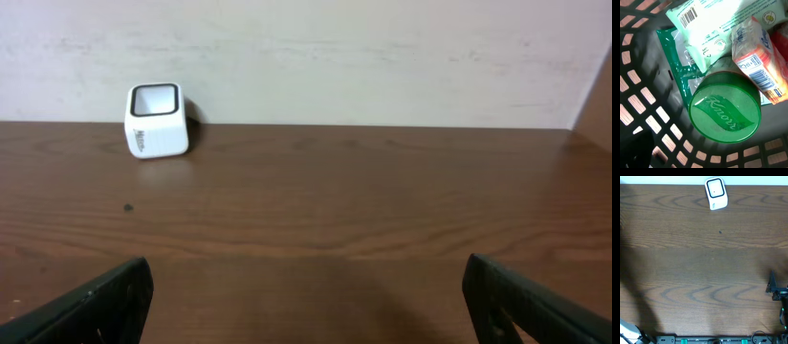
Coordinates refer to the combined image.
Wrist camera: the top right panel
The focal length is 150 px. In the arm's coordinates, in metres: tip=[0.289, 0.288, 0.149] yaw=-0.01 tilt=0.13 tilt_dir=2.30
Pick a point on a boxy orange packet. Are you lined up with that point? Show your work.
Boxy orange packet: pixel (761, 61)
Going straight down, the gripper lands at: (727, 108)
Offset right in the picture ≈ 0.025 m
Offset up in the picture ≈ 0.041 m
Picture right, in the arm's axes = (cos(yaw), sin(yaw)) = (cos(-0.01), sin(-0.01)) = (1.000, -0.010)
Picture up, in the arm's axes = (-sin(yaw), cos(yaw)) = (0.010, 1.000)
Move = offset right * picture right + offset up * picture up = 0.025 * (1.000, -0.010) + 0.041 * (0.010, 1.000) = (0.025, 0.041) m
Target = tip + move = (0.289, 0.288) + (0.025, 0.041) = (0.314, 0.329) m
Length of the move = sqrt(0.025^2 + 0.041^2) = 0.048 m
Lined up (within 0.02 m)? 0.048 >= 0.02, so no
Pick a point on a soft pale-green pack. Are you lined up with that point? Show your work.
Soft pale-green pack: pixel (714, 23)
Going straight down, the gripper lands at: (727, 108)
Offset right in the picture ≈ -0.019 m
Offset up in the picture ≈ 0.069 m
Picture right, in the arm's axes = (cos(yaw), sin(yaw)) = (cos(-0.01), sin(-0.01)) = (1.000, -0.010)
Picture up, in the arm's axes = (-sin(yaw), cos(yaw)) = (0.010, 1.000)
Move = offset right * picture right + offset up * picture up = -0.019 * (1.000, -0.010) + 0.069 * (0.010, 1.000) = (-0.018, 0.069) m
Target = tip + move = (0.289, 0.288) + (-0.018, 0.069) = (0.271, 0.357) m
Length of the move = sqrt((-0.018)^2 + 0.069^2) = 0.071 m
Lined up (within 0.02 m)? 0.071 >= 0.02, so no
